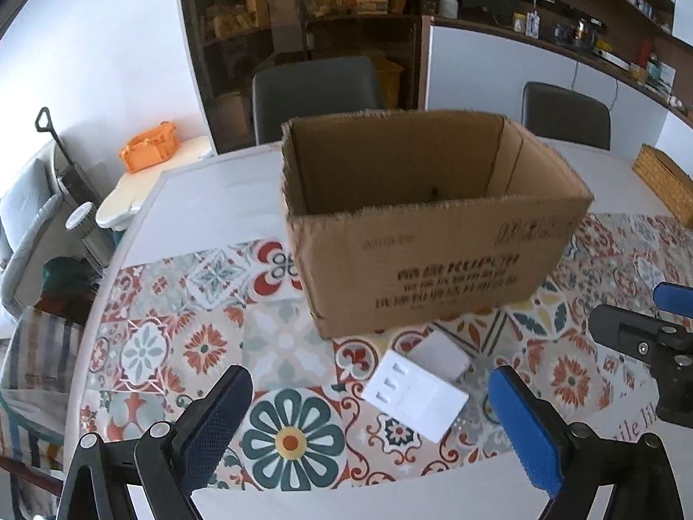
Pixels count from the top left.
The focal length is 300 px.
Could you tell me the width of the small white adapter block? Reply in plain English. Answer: A gripper closing on the small white adapter block needs an opening of about 4.4 cm.
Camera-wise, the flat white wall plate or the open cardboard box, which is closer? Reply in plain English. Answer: Depth-wise, of the flat white wall plate and the open cardboard box, the nearer is the open cardboard box.
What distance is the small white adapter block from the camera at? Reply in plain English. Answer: The camera is separated from the small white adapter block by 23.6 cm.
